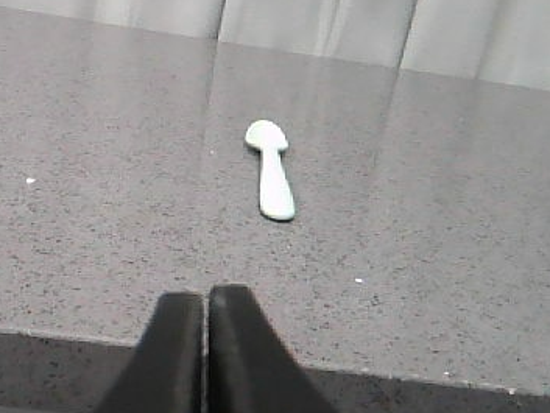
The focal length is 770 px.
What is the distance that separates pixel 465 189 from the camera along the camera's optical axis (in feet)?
1.965

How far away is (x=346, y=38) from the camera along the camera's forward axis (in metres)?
0.944

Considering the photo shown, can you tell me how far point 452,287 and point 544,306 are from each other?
1.95 inches

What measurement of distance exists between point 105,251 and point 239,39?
0.573 m

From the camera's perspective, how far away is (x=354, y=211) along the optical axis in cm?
51.8

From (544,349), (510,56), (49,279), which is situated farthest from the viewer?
(510,56)

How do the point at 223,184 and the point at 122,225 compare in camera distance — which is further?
the point at 223,184

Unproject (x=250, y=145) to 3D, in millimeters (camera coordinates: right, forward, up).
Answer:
(-19, 592, 46)

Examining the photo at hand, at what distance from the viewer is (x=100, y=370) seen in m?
0.338

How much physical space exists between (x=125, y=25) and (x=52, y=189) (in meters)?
0.500

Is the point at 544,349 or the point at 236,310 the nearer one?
the point at 236,310

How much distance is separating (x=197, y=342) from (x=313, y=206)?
41.1 centimetres

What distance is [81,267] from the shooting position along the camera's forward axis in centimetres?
38.2

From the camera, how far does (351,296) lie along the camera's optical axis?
16.26 inches

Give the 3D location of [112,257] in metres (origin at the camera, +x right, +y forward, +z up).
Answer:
(-0.083, 0.397, -0.027)

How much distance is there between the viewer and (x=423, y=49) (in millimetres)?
959

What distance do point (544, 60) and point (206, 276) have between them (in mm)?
737

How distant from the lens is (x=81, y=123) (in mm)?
568

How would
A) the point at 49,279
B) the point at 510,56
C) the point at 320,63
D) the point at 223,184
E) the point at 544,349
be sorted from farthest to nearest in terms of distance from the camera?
the point at 510,56
the point at 320,63
the point at 223,184
the point at 544,349
the point at 49,279

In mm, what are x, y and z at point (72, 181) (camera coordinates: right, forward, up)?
(-125, 471, 15)

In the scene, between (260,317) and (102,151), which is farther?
(102,151)

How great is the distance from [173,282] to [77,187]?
4.57 inches

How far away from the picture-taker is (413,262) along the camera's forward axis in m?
0.465
